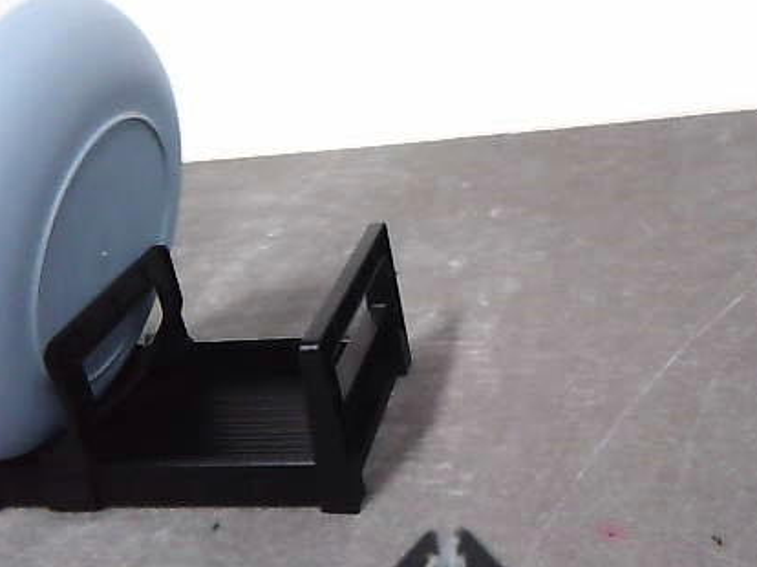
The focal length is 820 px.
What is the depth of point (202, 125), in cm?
79.6
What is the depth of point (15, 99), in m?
0.27
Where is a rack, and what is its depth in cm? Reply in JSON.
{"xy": [203, 421], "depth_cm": 39.9}
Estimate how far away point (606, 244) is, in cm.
52.2
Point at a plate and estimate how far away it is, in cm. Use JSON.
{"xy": [44, 174], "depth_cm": 28.5}
